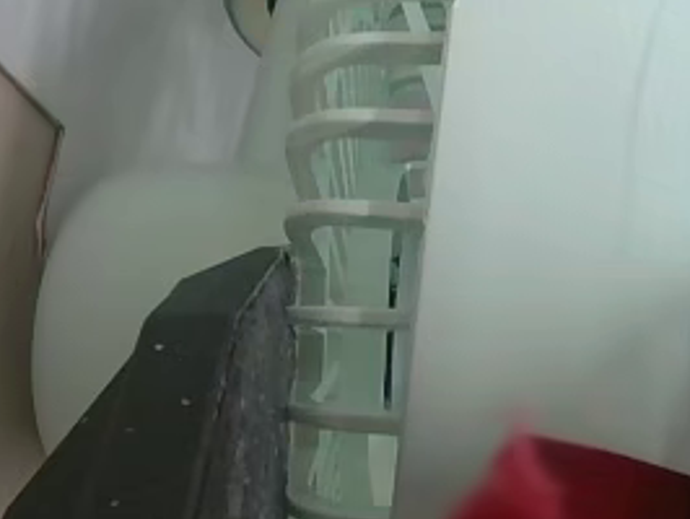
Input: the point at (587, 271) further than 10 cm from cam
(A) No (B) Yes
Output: A
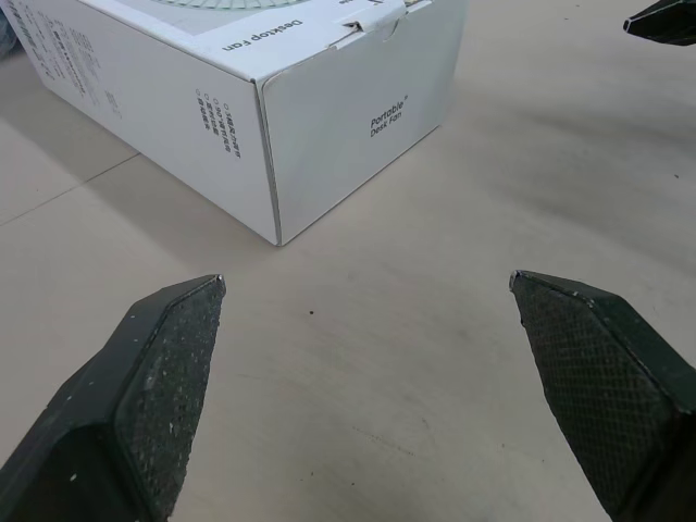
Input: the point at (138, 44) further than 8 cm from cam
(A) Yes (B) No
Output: A
